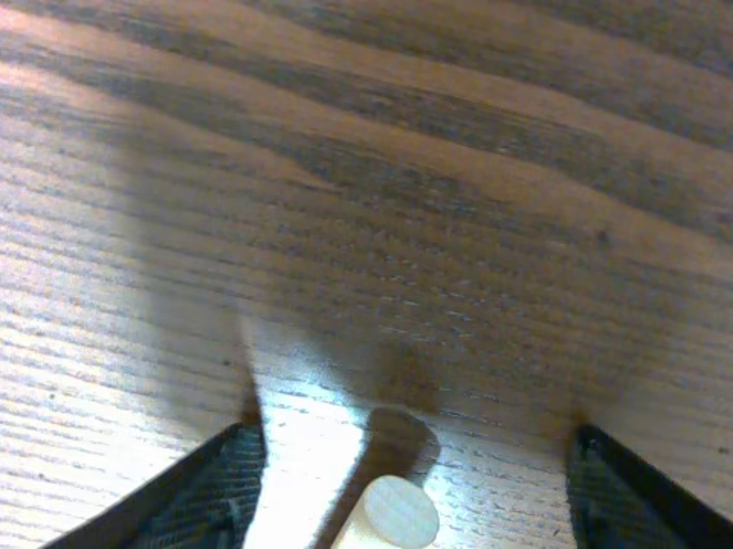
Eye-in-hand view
(1) am i right that point <603, 89> is further from camera than point <64, 438>
Yes or no?
Solution: no
(2) Tell me the distance from the camera to point <480, 407>. (Unit: centimetres) No need to be exact.
Solution: 9 centimeters
(3) Give the 3D distance separating point <127, 186> and point <620, 75>. (Unit: centimetres) No need to be exact.
Solution: 8 centimeters
